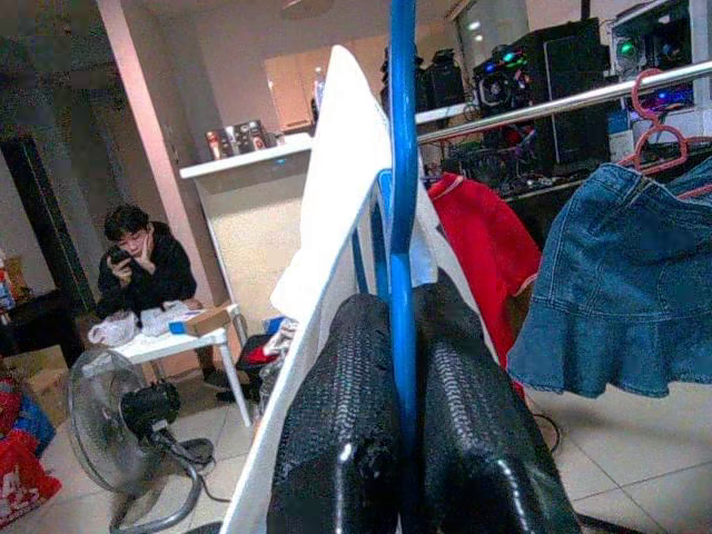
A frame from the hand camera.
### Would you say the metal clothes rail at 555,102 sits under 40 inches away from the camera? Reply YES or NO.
YES

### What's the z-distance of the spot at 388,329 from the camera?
Approximately 3 inches

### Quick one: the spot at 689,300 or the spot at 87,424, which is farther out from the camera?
The spot at 87,424

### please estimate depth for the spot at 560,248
Approximately 25 inches

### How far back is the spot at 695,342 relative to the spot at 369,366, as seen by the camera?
Approximately 24 inches

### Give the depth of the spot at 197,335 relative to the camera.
Approximately 58 inches

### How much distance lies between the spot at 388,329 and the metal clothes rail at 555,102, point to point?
Approximately 27 inches

